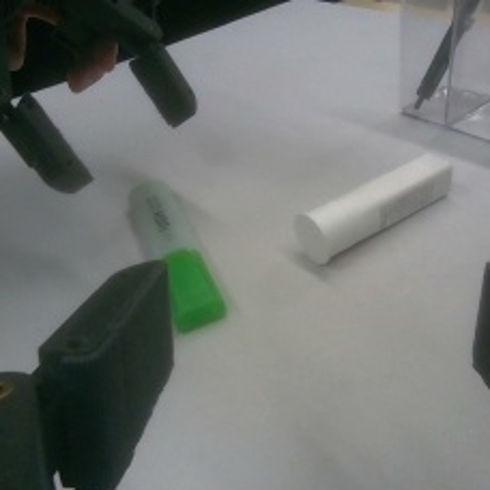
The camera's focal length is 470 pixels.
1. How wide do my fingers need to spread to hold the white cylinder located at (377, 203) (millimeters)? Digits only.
25
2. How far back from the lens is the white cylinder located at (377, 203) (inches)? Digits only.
9.0
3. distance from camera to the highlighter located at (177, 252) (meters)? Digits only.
0.229
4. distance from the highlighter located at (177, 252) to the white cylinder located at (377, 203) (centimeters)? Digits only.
10.1
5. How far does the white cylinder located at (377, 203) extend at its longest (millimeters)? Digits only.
90
